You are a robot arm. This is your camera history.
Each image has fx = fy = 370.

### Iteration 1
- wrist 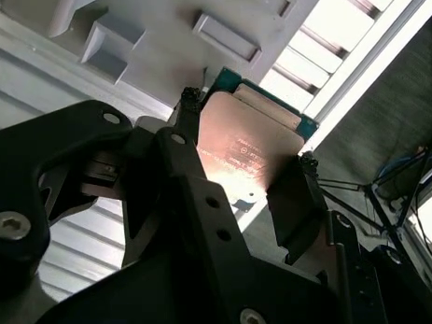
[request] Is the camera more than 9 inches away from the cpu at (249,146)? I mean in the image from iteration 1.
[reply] No.

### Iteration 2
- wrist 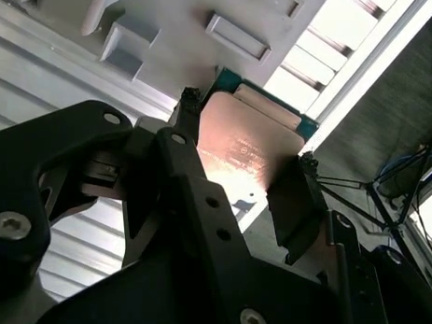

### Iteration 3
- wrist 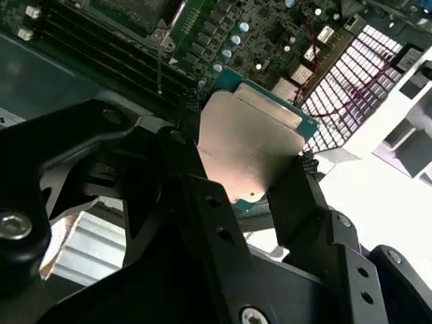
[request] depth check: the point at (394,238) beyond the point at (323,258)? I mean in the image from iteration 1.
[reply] Yes.
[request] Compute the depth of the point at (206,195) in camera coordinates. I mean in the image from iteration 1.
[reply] Estimated at 3.4 inches.
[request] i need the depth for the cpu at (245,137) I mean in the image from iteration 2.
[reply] Approximately 5.6 inches.
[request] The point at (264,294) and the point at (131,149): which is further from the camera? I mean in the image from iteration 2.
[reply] The point at (131,149) is the farther one.
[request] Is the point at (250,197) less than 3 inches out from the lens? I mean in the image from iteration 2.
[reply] No.
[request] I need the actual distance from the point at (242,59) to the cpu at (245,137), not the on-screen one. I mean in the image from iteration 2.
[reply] My estimate is 8.4 inches.
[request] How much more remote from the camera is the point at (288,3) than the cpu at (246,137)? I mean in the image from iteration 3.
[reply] Around 5.9 inches deeper.
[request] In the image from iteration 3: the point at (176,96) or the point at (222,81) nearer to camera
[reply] The point at (222,81) is in front.
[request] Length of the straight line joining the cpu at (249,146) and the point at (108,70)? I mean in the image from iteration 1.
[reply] About 7.6 inches apart.
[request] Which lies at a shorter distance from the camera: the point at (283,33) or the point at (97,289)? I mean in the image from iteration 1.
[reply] Looks like the point at (97,289).
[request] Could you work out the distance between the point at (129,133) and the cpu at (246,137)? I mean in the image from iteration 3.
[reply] Around 2.1 inches.
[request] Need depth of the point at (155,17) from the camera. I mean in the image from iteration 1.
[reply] Close to 12.0 inches.
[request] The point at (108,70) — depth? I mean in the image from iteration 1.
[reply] Estimated at 11.7 inches.
